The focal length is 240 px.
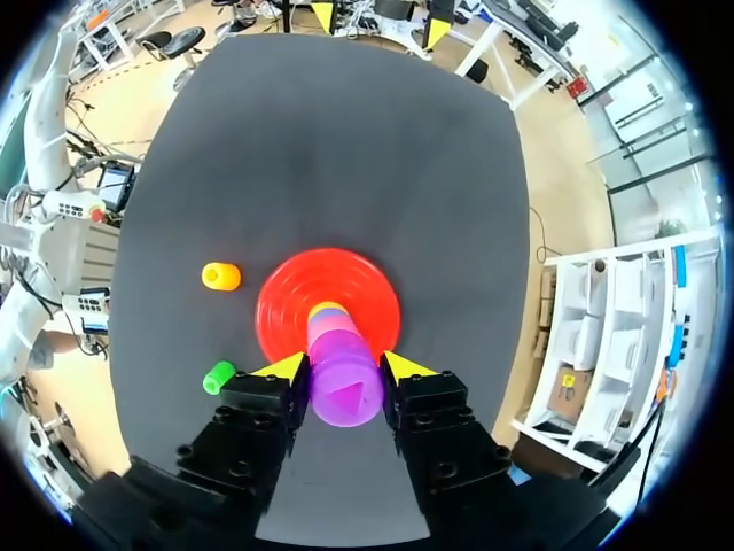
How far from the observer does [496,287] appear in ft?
1.047

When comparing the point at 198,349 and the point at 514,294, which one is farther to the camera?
the point at 514,294

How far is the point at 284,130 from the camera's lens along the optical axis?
294 millimetres

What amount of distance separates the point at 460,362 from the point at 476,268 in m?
0.137

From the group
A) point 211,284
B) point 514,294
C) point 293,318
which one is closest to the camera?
point 211,284

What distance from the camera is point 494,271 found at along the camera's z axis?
0.321 m

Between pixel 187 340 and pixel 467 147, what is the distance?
0.509 meters

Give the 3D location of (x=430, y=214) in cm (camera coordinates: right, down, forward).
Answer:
(10.5, -7.4, 31.3)

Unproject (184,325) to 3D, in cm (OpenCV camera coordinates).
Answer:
(-22.5, 7.6, 25.9)

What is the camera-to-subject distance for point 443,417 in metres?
0.069

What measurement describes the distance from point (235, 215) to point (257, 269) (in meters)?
0.077

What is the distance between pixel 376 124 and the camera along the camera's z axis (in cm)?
31.3

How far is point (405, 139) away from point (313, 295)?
10.12 inches

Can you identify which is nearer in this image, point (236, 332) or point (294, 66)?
point (236, 332)

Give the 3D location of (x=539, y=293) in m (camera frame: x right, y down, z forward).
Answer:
(1.120, 0.150, 1.140)

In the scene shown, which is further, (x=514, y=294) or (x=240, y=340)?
(x=514, y=294)

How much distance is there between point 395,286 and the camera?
299 mm

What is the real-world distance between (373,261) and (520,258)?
0.250 metres

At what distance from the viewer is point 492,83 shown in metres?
1.262

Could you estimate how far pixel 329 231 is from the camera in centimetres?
29.3

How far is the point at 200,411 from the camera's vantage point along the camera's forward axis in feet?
0.821

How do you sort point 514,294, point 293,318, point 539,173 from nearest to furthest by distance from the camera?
1. point 293,318
2. point 514,294
3. point 539,173

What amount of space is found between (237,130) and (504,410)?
5.587 feet
